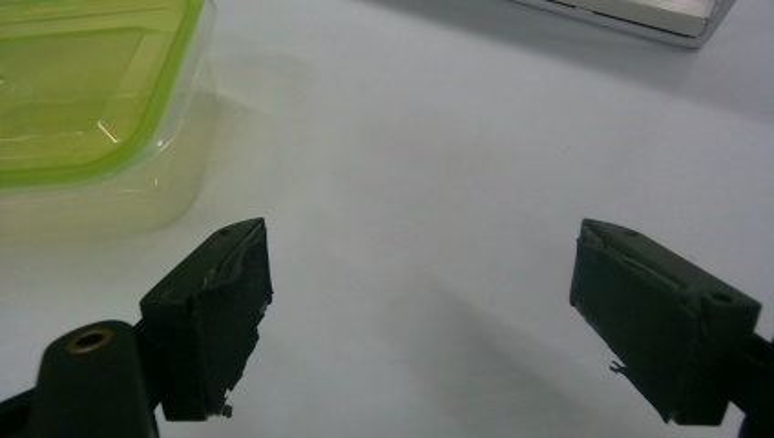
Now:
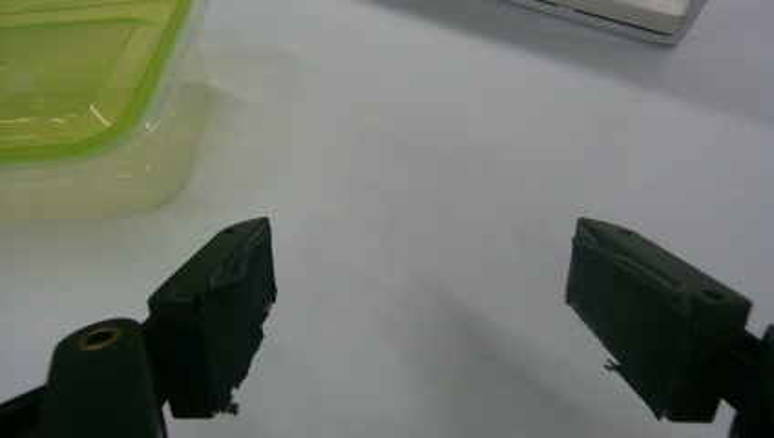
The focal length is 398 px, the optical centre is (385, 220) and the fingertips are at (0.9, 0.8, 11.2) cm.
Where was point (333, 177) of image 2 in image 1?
[345, 188]
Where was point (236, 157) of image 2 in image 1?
[247, 170]
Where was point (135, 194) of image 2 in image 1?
[145, 210]
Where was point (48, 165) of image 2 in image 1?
[55, 186]
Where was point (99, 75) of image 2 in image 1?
[104, 87]
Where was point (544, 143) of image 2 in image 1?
[561, 148]
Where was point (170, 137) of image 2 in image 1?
[178, 149]
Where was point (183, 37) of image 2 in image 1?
[193, 46]
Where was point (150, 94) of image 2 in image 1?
[161, 108]
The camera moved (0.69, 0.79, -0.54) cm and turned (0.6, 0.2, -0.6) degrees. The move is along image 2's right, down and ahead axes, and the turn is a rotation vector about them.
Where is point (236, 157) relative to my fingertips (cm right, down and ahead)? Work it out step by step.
Match in image 1: (247, 170)
Lens distortion: small
With the camera's turn undone = (247, 170) rotated by (-0.6, -0.2, 0.6) degrees = (246, 173)
Parallax in y = 173 − 157 = 16 px
Pixels from centre = 173 − 220 = -47 px
Depth = (focal length × move down − pixels from centre × move ahead) / parallax = (398 × 0.79 − (-47) × (-0.54)) / 16 = (314.42 − 25.38) / 16 = 289.04 / 16 = 18.1 cm
Right of the camera = (x − centre x) × depth / focal length = (236 − 385) × 18.1 / 398 = -6.8 cm
Down from the camera = (y − centre y) × depth / focal length = (157 − 220) × 18.1 / 398 = -2.9 cm
Offset = (right, down, depth) − fingertips = (-6.8, -2.9, 18.1) − (0.9, 0.8, 11.2) = (-7.7, -3.7, 6.9) cm
Between the fingers? no
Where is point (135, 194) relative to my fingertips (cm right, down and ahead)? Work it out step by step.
Match in image 1: (145, 210)
Lens distortion: small
With the camera's turn undone = (145, 210) rotated by (-0.6, -0.2, 0.6) degrees = (143, 212)
Parallax in y = 212 − 194 = 18 px
Pixels from centre = 212 − 220 = -8 px
Depth = (focal length × move down − pixels from centre × move ahead) / parallax = (398 × 0.79 − (-8) × (-0.54)) / 18 = (314.42 − 4.32) / 18 = 310.1 / 18 = 17.2 cm
Right of the camera = (x − centre x) × depth / focal length = (135 − 385) × 17.2 / 398 = -10.8 cm
Down from the camera = (y − centre y) × depth / focal length = (194 − 220) × 17.2 / 398 = -1.1 cm
Offset = (right, down, depth) − fingertips = (-10.8, -1.1, 17.2) − (0.9, 0.8, 11.2) = (-11.7, -1.9, 6.0) cm
Between the fingers? no
